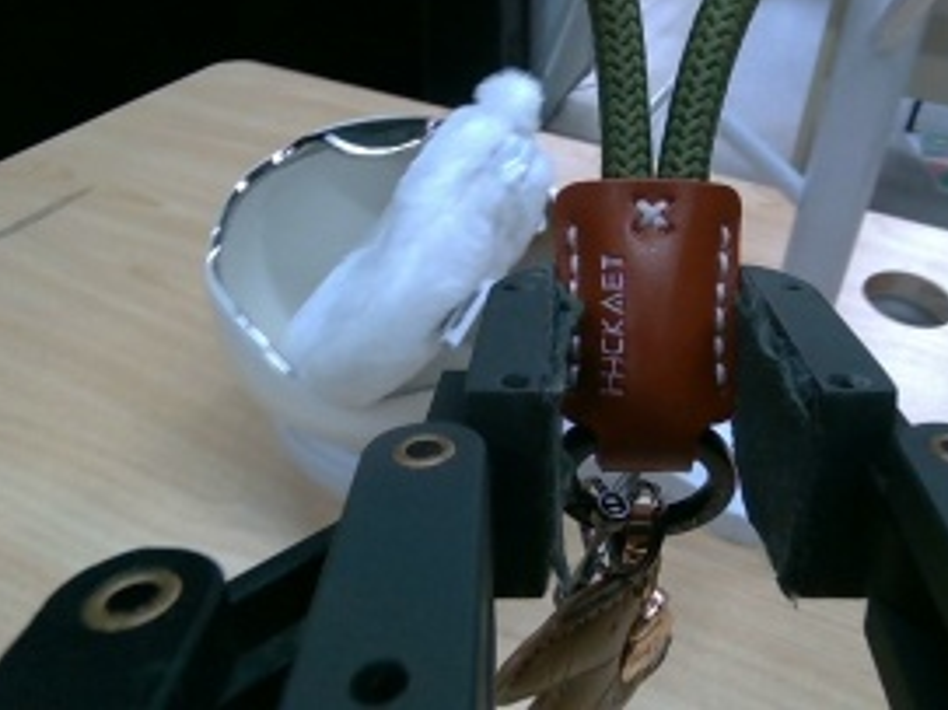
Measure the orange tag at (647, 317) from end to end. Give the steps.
Physical size ≈ 3.6 cm
Edges: (647, 180), (647, 470)
Size in the image = 470 - 180 = 290 px
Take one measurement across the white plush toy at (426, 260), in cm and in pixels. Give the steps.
Physical size ≈ 12.0 cm
Edges: (322, 397), (541, 111)
Size in the image = √((541 - 322)² + (397 - 111)²) = 360 px
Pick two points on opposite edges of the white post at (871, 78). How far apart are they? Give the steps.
Physical size ≈ 2.0 cm
Edges: (830, 67), (904, 87)
Size in the image = √((904 - 830)² + (87 - 67)²) = 77 px
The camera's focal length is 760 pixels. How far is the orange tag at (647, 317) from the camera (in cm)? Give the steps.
Distance = focal length × physical size / size in the image = 760 × 3.6 / 290 = 9.4 cm
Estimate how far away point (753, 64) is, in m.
2.316
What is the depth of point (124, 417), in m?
0.325
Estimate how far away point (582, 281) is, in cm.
9.5
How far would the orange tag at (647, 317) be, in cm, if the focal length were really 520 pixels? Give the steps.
Distance = focal length × physical size / size in the image = 520 × 3.6 / 290 = 6.5 cm
